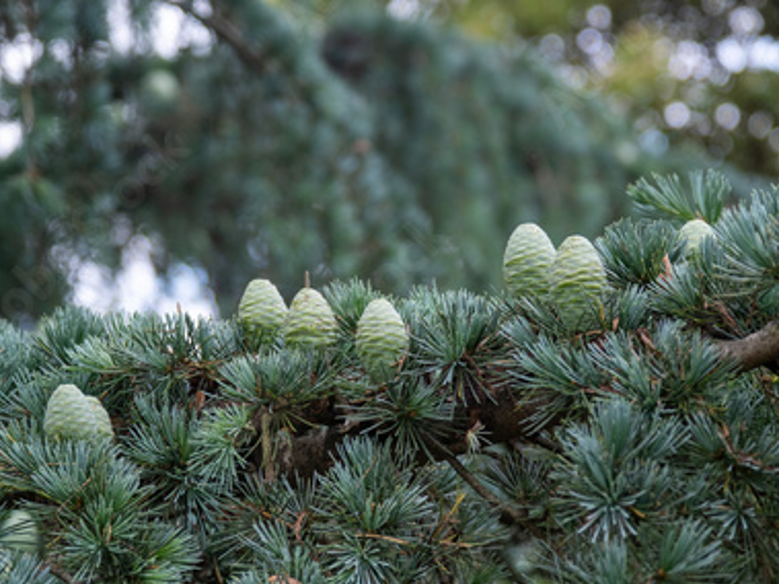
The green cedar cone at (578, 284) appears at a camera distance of one hundred twelve centimetres.
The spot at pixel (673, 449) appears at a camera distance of ninety-nine centimetres.
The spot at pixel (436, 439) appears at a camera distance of one hundred eleven centimetres.
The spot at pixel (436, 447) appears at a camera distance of one hundred twelve centimetres.
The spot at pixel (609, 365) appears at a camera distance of one hundred five centimetres.
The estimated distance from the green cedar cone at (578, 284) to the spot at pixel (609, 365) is ten centimetres.
